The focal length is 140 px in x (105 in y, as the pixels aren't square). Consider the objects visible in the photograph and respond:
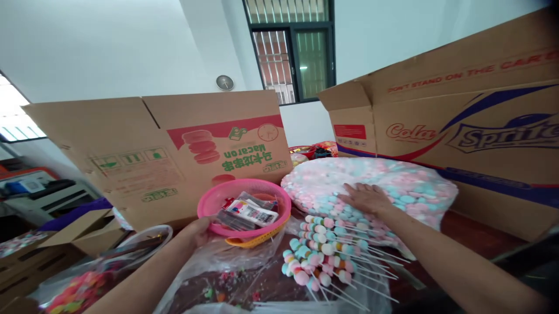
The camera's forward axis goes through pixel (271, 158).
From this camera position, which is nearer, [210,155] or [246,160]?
[210,155]

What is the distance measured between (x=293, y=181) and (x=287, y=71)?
92.86 inches

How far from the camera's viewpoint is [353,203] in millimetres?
395

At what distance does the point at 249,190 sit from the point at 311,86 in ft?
7.788

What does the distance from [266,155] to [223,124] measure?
255 millimetres

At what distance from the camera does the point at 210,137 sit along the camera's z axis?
528mm

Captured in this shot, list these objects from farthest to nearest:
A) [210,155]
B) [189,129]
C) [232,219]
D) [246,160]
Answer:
1. [246,160]
2. [210,155]
3. [189,129]
4. [232,219]

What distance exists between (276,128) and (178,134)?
15.30 inches

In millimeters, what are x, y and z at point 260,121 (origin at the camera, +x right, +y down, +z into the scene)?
(-46, -213, 602)

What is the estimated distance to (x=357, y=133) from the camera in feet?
2.289

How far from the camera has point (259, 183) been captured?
0.581 meters

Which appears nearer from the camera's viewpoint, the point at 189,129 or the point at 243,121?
the point at 189,129

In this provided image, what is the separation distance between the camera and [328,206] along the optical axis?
1.411ft

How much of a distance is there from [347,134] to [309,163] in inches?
11.95

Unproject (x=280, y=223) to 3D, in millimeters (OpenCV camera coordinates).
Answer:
(24, 237, 386)

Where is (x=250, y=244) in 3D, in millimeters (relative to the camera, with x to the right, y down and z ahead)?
(-61, 321, 393)

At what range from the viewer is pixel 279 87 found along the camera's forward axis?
84.27 inches

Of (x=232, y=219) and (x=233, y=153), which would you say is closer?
(x=232, y=219)

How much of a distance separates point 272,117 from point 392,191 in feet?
1.809

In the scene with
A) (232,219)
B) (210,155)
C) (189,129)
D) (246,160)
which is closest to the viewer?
(232,219)

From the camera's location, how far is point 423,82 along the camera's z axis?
37.1 cm

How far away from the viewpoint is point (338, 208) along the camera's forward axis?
0.415 m

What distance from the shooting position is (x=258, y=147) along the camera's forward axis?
2.074 feet
